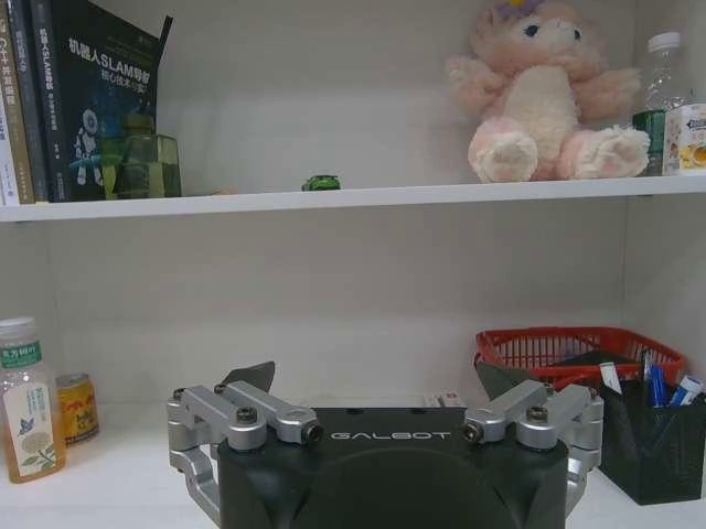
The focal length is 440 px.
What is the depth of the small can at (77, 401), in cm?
64.3
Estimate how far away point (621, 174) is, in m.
0.481
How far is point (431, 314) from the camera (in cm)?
72.9
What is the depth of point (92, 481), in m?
0.541
